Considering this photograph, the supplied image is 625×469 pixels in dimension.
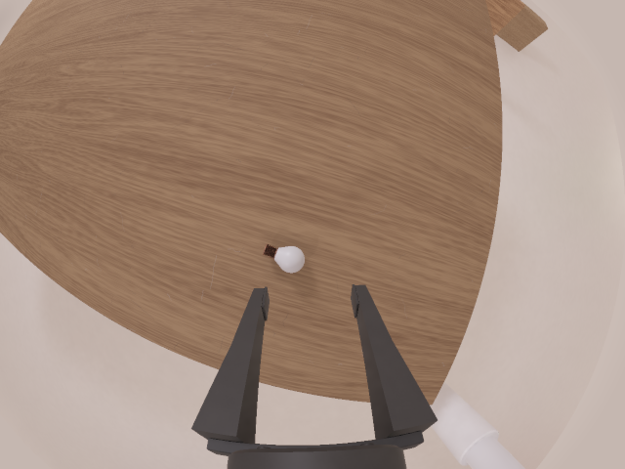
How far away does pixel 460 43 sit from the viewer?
0.879ft

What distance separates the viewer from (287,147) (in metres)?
0.25

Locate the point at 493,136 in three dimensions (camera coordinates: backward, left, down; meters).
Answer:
(-0.268, -0.258, -0.140)

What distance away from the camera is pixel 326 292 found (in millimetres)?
249

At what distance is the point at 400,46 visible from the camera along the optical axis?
0.26 m

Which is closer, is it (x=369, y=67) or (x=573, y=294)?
(x=369, y=67)

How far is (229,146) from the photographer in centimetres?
24.3

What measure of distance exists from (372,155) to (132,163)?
0.28 meters

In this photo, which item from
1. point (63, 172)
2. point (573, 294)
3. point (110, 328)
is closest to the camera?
point (63, 172)

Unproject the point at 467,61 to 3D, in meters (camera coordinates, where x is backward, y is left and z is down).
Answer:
(-0.268, -0.242, -0.271)

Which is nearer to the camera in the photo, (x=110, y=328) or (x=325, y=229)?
(x=325, y=229)

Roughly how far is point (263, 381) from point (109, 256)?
23.6cm

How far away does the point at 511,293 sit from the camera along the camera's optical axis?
124.7 cm

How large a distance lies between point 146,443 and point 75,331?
37.41 inches

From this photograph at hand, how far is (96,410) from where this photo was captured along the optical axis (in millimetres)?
1025

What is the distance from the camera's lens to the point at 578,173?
1345 mm

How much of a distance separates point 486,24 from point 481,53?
4.79 inches
